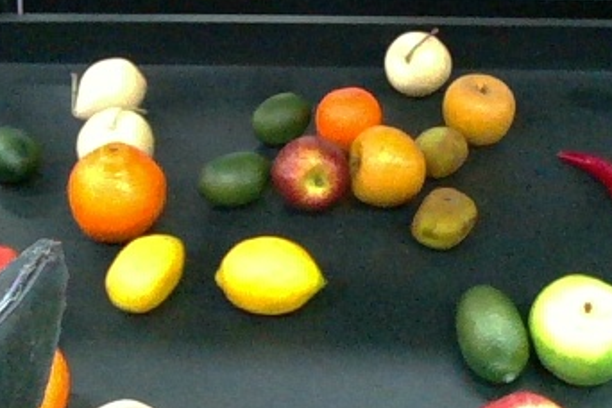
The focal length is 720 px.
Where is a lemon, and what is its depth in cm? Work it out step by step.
Position in the image: (269, 274)
Edge pixels: (238, 242), (298, 309)
Size in the image = sqrt((298 - 238)^2 + (309 - 242)^2) = 90 px
Physical size: about 8.0 cm
Distance from the camera = focal length * physical size / size in the image = 720 * 8.0 / 90 = 64.0 cm
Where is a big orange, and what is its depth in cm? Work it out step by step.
Position in the image: (119, 188)
Edge pixels: (117, 144), (117, 242)
Size in the image = 242 - 144 = 98 px
Physical size: about 9.7 cm
Distance from the camera = focal length * physical size / size in the image = 720 * 9.7 / 98 = 71.3 cm
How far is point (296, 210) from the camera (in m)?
0.768
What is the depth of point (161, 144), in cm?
88.1
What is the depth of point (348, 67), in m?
1.036
